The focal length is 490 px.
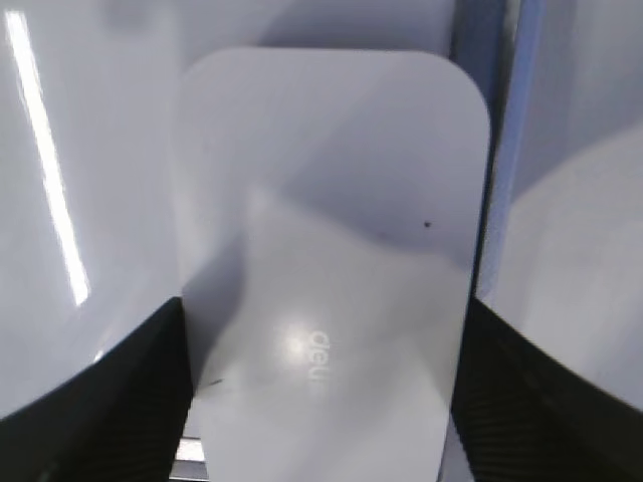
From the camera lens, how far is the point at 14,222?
147mm

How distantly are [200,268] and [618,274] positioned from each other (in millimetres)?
119

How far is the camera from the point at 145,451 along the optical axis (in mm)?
88

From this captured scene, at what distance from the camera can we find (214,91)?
96 millimetres

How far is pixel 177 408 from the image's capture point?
104mm

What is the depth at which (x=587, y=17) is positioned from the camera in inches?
4.56

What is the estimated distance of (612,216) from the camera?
137 mm

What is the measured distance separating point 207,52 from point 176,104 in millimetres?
29

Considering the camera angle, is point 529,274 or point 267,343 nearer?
point 267,343

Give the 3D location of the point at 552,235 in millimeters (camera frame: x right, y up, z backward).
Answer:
(65, -4, -141)

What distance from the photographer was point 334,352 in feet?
0.365

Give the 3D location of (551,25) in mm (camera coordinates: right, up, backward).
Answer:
(54, 46, -117)

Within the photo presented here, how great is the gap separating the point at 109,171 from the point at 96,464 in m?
0.088

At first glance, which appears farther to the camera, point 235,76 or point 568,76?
point 568,76

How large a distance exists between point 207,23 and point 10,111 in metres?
0.060

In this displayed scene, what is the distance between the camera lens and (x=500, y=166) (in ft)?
0.419

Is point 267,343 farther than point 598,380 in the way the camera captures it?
No

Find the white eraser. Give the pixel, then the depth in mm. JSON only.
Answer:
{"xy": [332, 231], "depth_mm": 101}
